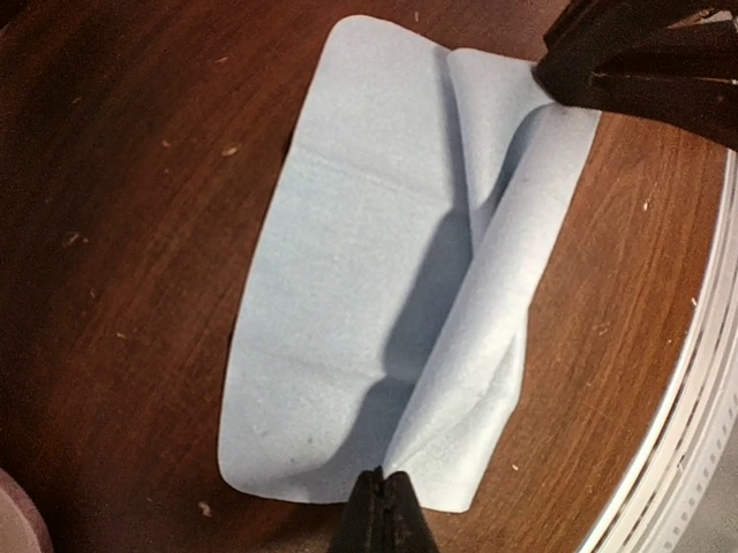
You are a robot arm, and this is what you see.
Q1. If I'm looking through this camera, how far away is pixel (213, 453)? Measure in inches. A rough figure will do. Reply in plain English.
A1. Around 3 inches.

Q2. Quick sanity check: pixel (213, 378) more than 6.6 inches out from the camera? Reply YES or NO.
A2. NO.

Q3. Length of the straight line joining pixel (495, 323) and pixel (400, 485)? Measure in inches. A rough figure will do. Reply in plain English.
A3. They're about 2 inches apart.

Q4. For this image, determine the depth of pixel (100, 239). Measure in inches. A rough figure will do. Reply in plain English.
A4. Depth: 3 inches.

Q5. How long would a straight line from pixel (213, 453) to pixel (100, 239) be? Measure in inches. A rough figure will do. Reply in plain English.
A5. Somewhere around 2 inches.

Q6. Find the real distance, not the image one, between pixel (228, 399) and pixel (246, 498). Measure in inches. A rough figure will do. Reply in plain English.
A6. About 1 inch.

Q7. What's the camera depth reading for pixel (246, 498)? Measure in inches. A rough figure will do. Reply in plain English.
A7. About 3 inches from the camera.

